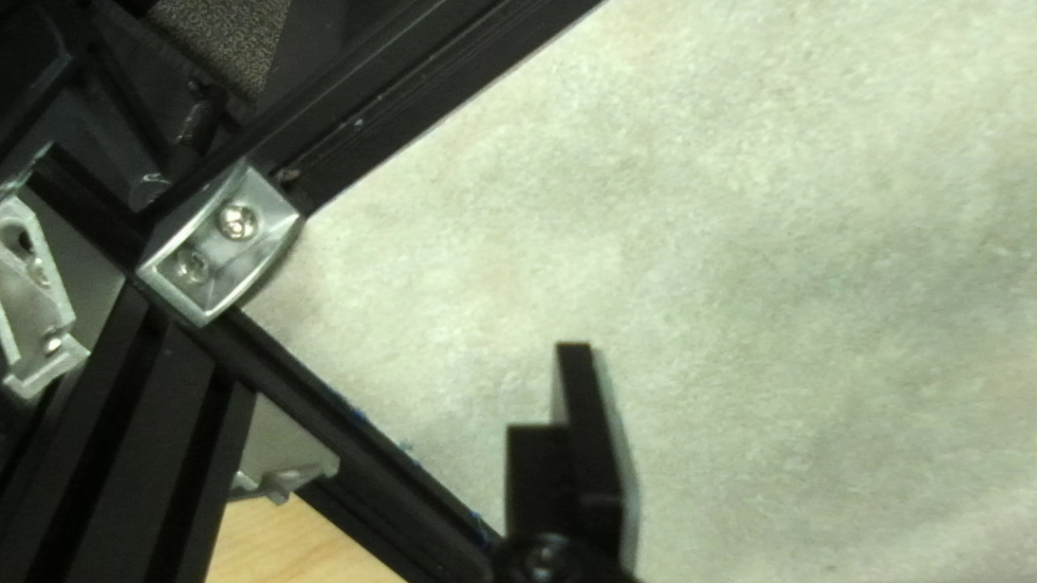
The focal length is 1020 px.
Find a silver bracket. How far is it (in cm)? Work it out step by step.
Pixel: (217, 245)
Edges: (164, 298), (275, 187)
Apparent size = sqrt((275 - 164)**2 + (298 - 187)**2) = 157 px
True size ~ 3.4 cm
Distance = focal length * true size / apparent size = 1020 * 3.4 / 157 = 22.1 cm
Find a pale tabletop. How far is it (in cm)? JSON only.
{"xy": [787, 217], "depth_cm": 23.1}
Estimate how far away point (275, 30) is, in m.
1.12
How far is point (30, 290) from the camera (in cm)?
20.7
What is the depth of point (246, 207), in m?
0.23
